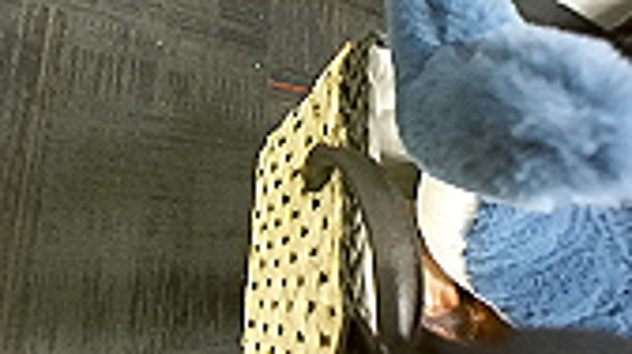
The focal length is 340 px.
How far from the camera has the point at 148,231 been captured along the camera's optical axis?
2.040 feet

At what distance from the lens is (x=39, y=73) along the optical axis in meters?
0.578

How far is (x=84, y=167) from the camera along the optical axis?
0.589 metres

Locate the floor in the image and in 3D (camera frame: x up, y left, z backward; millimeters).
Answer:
[122,190], at (-7, 345, -612)

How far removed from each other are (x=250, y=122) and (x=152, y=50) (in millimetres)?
239

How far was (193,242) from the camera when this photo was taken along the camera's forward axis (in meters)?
0.658

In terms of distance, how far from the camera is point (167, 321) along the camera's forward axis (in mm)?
612

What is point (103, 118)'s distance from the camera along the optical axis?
616 mm

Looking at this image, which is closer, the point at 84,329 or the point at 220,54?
the point at 84,329

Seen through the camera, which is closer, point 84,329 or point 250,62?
point 84,329

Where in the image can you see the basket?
[291, 235]

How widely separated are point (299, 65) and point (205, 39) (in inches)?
9.19

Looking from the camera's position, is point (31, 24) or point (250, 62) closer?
point (31, 24)

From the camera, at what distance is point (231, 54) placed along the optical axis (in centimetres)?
76.4

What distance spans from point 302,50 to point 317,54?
45 millimetres

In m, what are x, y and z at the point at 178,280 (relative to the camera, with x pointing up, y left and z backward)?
(-0.177, 0.250, -0.633)

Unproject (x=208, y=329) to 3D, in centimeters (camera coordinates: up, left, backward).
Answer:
(-27.5, 19.7, -64.5)

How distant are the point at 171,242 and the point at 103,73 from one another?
0.342 m

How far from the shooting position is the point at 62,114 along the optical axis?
0.584m
